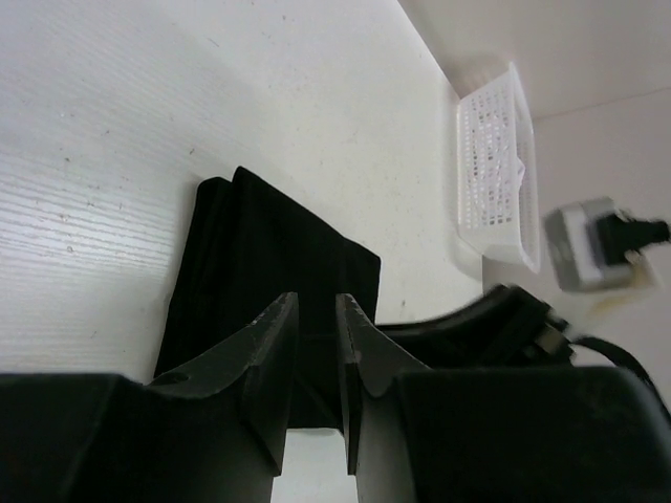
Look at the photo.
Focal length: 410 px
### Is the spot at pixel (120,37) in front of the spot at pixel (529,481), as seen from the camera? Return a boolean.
false

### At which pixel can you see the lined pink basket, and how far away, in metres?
I don't see any lined pink basket in this image.

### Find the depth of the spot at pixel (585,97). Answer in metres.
0.802 meters

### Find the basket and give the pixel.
(493,157)

